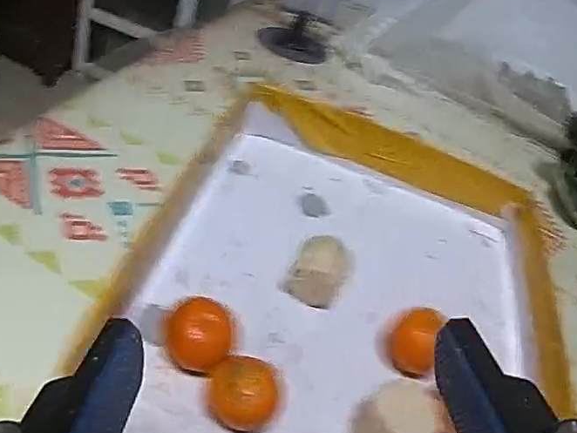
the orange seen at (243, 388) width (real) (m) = 0.03
